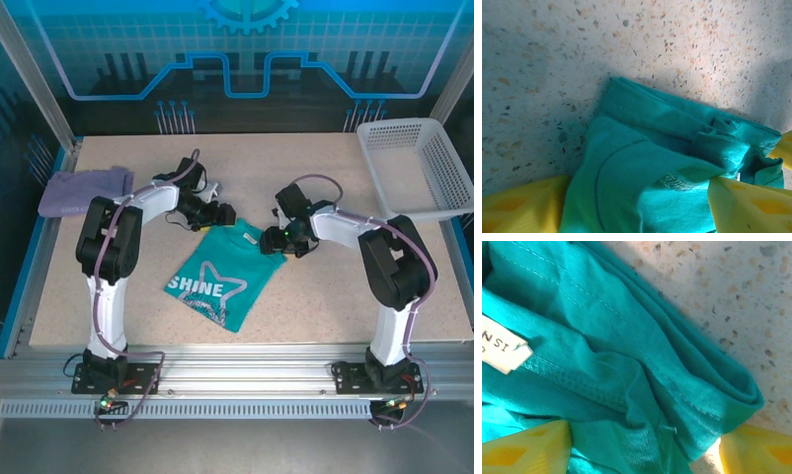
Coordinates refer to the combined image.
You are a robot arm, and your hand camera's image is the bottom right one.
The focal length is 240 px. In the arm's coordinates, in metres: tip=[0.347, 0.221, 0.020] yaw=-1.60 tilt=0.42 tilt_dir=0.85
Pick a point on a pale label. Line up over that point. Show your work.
Pale label: pixel (482, 337)
Where the gripper would land: (643, 432)
Error right in the image ≈ -0.056 m
Error up in the image ≈ 0.037 m
Image right, in the arm's axes = (cos(yaw), sin(yaw)) = (cos(-1.60), sin(-1.60)) = (-0.029, -1.000)
Image up, in the arm's axes = (-sin(yaw), cos(yaw)) = (1.000, -0.029)
Move = error right × image right + error up × image up = -0.056 × (-0.029, -1.000) + 0.037 × (1.000, -0.029) = (0.039, 0.055) m
New position = tip + move = (0.347, 0.221) + (0.039, 0.055) = (0.386, 0.276) m
Length of the move = √(0.039² + 0.055²) = 0.067 m
Lined up before the move (within 0.02 m)? 0.067 ≥ 0.02, so no
